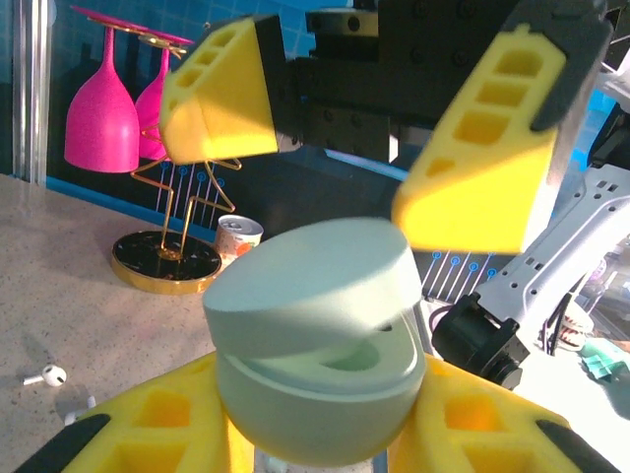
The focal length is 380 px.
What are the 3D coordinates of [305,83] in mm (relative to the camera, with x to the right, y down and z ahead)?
(-4, -73, 184)

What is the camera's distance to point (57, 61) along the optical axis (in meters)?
0.674

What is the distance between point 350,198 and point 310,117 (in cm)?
51.0

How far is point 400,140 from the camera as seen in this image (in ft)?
0.578

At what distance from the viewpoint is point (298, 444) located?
0.220 ft

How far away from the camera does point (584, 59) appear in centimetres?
9.0

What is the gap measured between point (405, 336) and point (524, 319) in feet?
1.136

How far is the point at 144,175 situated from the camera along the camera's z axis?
28.50 inches

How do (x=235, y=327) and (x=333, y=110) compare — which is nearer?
(x=235, y=327)

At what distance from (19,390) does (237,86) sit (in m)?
0.346

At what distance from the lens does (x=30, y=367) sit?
0.353m

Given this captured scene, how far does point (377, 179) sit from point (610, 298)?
81.1 centimetres

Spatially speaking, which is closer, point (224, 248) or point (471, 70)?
point (471, 70)

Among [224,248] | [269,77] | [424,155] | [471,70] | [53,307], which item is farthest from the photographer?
[224,248]

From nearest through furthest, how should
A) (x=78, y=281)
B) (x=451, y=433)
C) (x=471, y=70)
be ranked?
(x=451, y=433) < (x=471, y=70) < (x=78, y=281)

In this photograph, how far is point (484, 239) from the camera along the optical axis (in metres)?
0.093

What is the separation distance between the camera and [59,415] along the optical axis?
32.1 cm

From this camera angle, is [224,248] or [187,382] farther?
[224,248]

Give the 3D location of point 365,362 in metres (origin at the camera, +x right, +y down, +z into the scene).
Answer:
(0.010, 0.024, 0.073)

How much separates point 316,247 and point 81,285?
49.0 centimetres

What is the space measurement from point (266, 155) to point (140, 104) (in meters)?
0.222

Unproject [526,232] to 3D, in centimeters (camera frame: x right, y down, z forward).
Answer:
(5.2, -0.1, 9.3)

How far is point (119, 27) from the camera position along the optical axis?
409 mm
